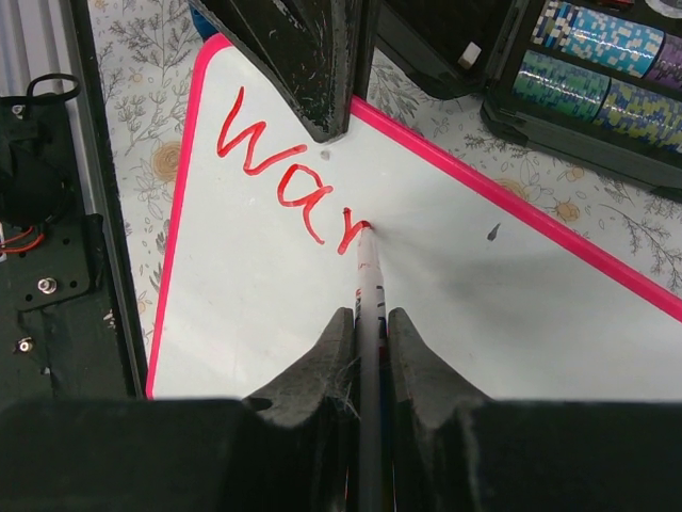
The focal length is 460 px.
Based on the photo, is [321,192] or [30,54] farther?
[30,54]

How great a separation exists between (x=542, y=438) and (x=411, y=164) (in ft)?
0.491

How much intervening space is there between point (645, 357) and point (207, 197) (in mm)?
201

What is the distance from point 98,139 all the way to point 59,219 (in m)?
0.085

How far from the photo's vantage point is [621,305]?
0.155 m

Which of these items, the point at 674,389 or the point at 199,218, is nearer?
the point at 674,389

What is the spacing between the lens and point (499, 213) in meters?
0.162

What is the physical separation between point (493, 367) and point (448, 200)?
0.258 ft

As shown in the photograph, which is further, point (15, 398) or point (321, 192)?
point (15, 398)

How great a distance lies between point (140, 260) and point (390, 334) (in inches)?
14.23

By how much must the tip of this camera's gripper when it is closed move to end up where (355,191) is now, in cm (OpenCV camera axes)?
(-0.4, -4.6, 3.9)

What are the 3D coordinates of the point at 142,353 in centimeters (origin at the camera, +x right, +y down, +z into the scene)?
(-17.1, 8.4, 40.8)

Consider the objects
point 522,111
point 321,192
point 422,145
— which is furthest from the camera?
point 522,111

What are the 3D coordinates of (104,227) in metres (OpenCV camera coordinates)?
(-0.213, -0.026, 0.433)

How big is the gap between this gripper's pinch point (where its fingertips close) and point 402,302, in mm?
56

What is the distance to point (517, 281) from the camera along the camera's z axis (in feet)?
0.557

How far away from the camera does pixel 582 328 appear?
0.544 ft

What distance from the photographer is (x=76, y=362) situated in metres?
0.408

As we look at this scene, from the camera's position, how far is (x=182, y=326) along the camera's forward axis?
0.293 metres

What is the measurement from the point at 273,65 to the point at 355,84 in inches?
1.17

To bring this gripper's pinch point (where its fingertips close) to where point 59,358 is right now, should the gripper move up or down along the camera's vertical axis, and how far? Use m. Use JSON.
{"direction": "down", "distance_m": 0.068}

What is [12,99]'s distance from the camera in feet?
1.464

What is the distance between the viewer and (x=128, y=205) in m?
0.434

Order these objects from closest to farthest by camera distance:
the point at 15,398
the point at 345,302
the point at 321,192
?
the point at 321,192
the point at 345,302
the point at 15,398

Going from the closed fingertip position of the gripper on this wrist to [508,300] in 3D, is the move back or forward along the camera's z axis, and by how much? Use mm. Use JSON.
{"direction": "forward", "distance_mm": 27}

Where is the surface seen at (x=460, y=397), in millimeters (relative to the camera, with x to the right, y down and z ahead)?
(20, 24, 75)

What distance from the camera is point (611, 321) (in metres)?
0.159
